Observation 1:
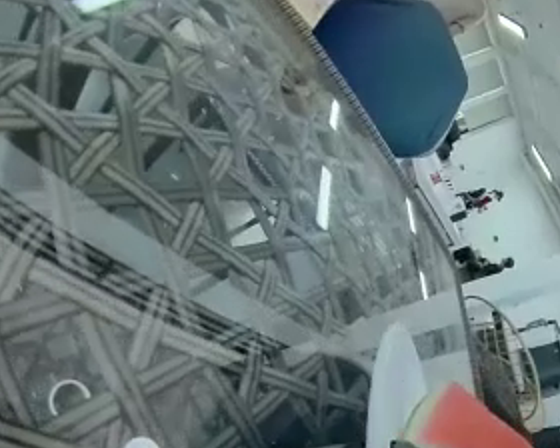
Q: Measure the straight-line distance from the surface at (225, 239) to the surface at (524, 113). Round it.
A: 6.45 metres
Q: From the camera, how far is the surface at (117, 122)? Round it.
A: It's roughly 0.11 metres from the lens.
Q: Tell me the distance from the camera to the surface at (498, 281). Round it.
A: 2.02 metres, roughly.
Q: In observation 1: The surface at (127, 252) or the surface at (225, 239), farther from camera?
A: The surface at (225, 239) is the more distant one.
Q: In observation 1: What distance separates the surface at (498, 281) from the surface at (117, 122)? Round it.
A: 2.69 metres or so.
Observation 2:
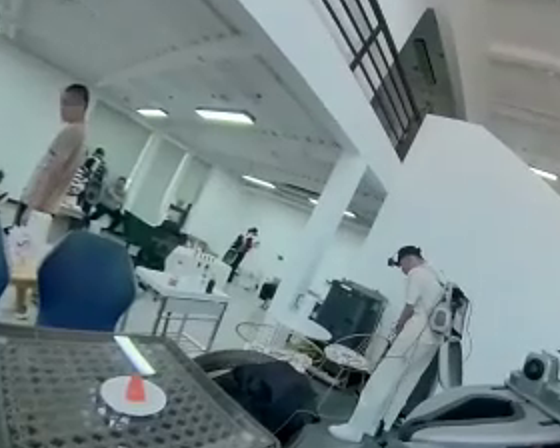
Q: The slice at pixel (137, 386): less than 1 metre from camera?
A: yes
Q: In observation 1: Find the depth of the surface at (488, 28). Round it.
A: It's roughly 4.48 metres from the lens.
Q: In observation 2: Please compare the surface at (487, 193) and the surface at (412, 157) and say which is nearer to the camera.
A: Looks like the surface at (487, 193).
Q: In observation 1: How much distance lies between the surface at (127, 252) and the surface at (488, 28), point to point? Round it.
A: Approximately 6.84 metres.
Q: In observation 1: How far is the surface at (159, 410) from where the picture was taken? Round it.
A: That's 0.08 metres.
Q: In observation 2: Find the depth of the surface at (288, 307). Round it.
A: I'd say 3.14 metres.
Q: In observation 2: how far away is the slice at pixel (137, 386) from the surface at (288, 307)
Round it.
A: 2.57 metres
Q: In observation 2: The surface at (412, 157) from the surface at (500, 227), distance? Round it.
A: Approximately 1.51 metres.
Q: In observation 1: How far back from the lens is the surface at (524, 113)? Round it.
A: About 4.38 metres from the camera.
